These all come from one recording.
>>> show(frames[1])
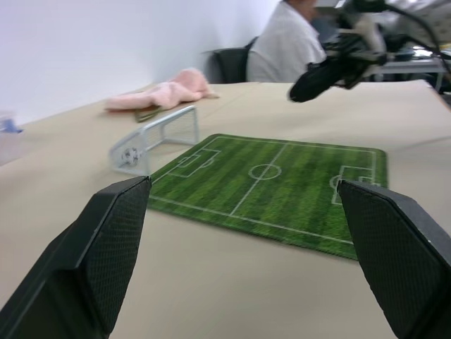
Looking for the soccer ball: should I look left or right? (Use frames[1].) left
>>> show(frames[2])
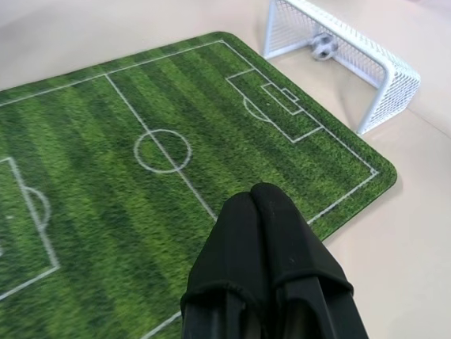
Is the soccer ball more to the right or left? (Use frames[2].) right
